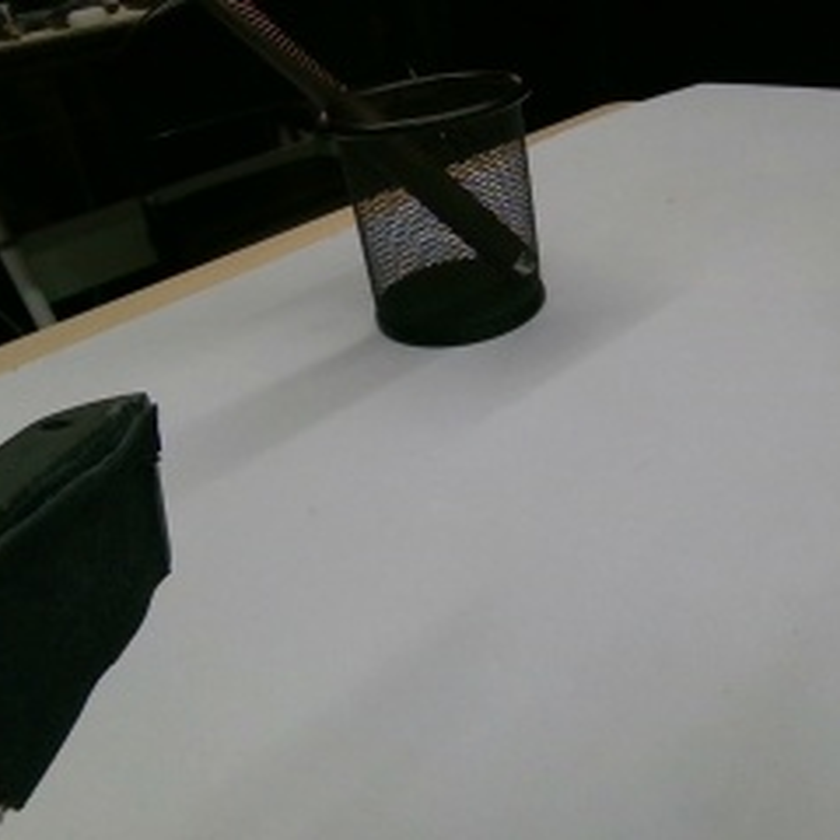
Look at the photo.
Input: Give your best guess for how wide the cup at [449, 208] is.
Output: I'd say 7.4 centimetres.
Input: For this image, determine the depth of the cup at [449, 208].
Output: 31.3 centimetres, roughly.
